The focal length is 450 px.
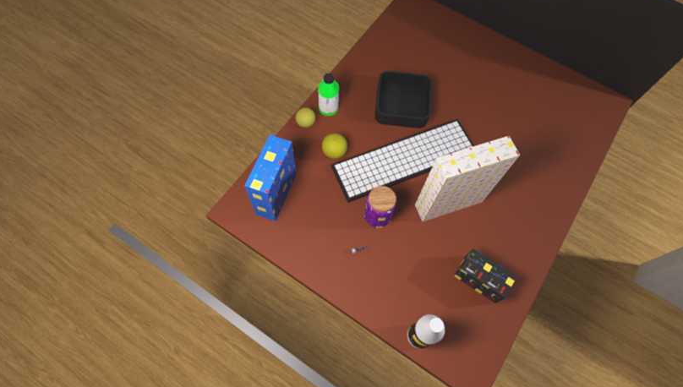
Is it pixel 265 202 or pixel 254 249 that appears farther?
pixel 254 249

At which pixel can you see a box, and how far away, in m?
(465, 177), 1.085 m

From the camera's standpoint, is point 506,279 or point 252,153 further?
point 252,153

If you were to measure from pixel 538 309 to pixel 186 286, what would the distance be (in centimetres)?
175.1

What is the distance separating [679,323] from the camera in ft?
6.917

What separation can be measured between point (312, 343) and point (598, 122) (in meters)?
1.424

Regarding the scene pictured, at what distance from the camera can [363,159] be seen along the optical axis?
1.363 metres

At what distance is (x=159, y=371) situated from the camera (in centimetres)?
195.6

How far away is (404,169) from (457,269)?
1.071 ft

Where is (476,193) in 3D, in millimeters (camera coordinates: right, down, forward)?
(365, -1, 1230)

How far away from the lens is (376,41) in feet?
5.154

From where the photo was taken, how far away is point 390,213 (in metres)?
1.208

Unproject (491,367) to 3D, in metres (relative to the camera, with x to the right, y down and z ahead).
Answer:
(0.380, 0.439, 1.151)

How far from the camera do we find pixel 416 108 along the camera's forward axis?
1460mm

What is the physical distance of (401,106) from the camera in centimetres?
146.0

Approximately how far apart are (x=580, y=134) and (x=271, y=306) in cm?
143.8

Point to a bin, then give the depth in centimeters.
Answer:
(403, 99), 147.3 centimeters

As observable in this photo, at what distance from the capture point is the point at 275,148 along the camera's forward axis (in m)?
1.162

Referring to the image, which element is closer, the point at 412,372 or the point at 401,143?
the point at 401,143

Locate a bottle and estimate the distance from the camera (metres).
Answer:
[328,95], 1.345 metres
